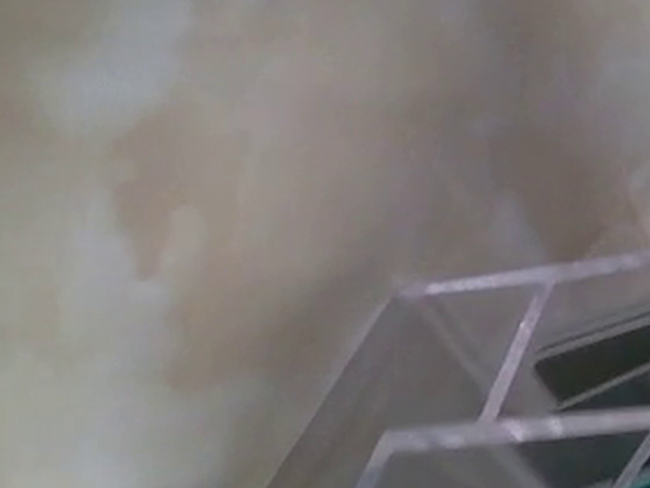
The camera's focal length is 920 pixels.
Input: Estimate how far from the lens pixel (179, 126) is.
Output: Approximately 13.2cm
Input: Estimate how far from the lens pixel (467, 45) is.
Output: Approximately 16.6cm
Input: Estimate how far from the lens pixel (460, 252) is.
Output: Approximately 17.0cm
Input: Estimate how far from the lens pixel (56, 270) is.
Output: Approximately 12.4cm
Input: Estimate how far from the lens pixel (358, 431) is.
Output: Approximately 15.9cm
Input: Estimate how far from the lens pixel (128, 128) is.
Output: Approximately 12.7cm
